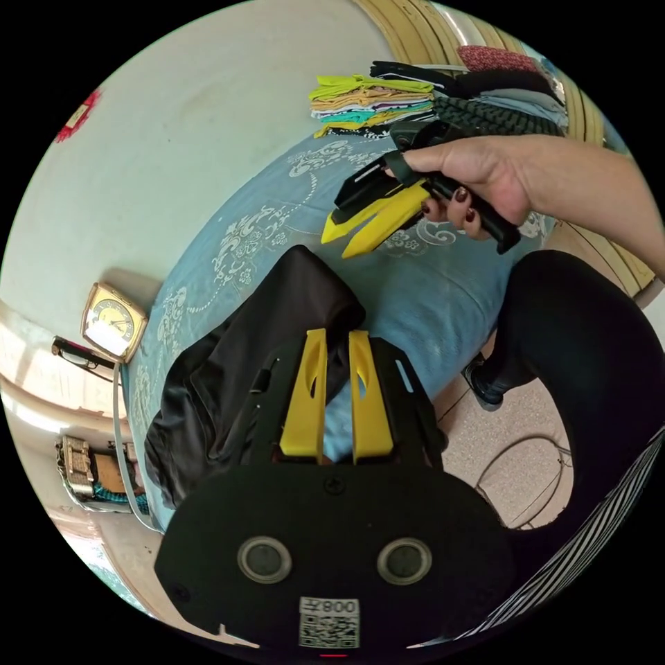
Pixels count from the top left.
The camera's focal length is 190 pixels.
the spot at pixel (222, 289) z distance from camera = 542 mm
less depth (the spot at pixel (352, 278) vs the spot at pixel (478, 279)) = the spot at pixel (478, 279)
which farther the spot at pixel (158, 352) vs the spot at pixel (393, 278) = the spot at pixel (158, 352)
